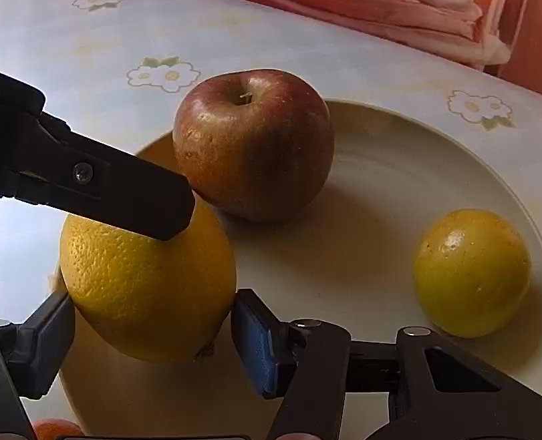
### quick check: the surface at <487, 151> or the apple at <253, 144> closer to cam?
The apple at <253, 144> is in front.

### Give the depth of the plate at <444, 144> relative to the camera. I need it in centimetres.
The depth is 22.6 centimetres.

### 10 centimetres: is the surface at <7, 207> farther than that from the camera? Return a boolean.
true

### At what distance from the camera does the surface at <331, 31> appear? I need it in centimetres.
Around 34.7 centimetres.

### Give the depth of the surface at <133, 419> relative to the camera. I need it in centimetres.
Close to 16.0 centimetres.

